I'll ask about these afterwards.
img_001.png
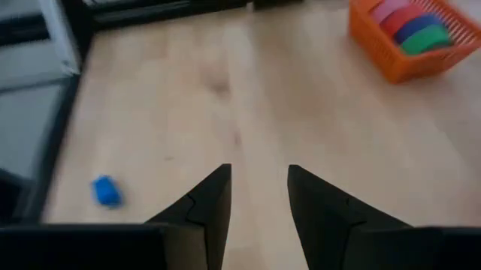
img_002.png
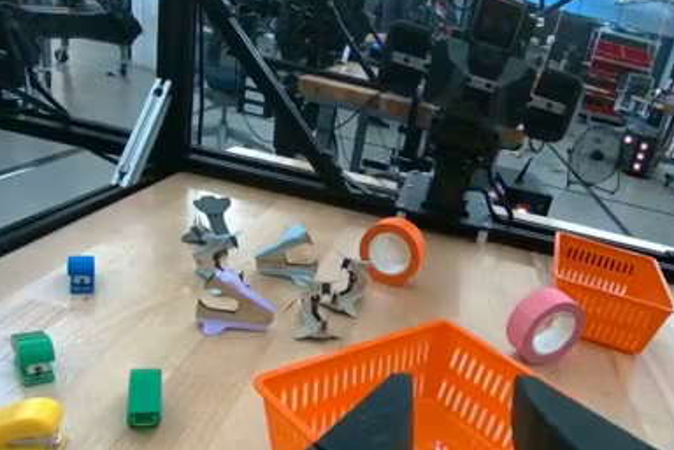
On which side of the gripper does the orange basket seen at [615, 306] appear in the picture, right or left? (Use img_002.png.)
right
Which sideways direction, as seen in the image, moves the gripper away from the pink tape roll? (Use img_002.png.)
left
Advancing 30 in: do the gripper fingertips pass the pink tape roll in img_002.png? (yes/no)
Yes
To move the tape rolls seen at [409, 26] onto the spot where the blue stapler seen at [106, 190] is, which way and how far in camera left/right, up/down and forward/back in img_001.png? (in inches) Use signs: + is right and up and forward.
-14.0, -7.7, -1.6
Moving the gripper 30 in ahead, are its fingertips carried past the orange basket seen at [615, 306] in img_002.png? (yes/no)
Yes
